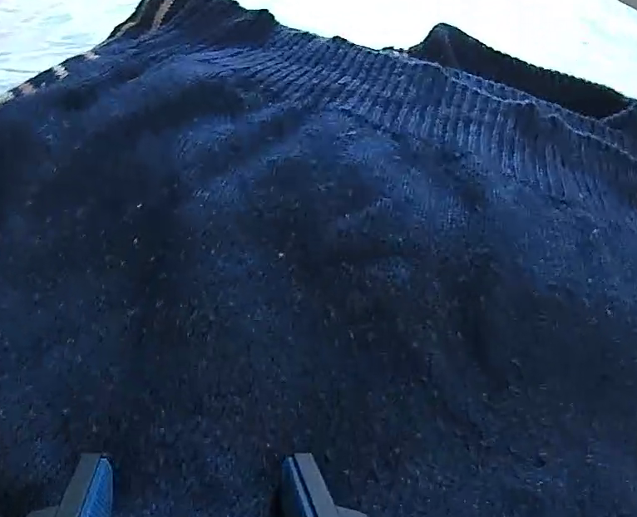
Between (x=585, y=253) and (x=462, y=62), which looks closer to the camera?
(x=585, y=253)

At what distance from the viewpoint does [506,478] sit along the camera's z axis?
0.122m

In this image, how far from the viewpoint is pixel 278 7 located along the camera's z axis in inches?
14.84

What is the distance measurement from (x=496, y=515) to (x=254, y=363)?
7.6 centimetres

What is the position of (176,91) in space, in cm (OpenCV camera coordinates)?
(-5.4, -6.9, 19.4)

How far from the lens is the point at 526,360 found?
0.474 feet

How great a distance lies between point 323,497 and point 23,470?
0.074 metres

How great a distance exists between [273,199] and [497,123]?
0.121m

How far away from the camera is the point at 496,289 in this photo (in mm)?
157

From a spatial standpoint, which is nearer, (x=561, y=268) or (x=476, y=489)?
(x=476, y=489)

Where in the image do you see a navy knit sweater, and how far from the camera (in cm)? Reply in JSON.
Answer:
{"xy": [354, 281], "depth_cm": 15.1}

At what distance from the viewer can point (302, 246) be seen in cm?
15.7

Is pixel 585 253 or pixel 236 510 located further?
pixel 585 253

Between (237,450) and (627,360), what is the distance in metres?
0.130

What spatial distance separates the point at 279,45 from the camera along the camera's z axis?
24.5 centimetres

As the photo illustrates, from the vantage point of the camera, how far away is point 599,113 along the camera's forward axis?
252mm

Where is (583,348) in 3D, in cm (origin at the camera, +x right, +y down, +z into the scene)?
(8.8, 2.5, 14.9)

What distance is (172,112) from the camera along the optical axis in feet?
0.610
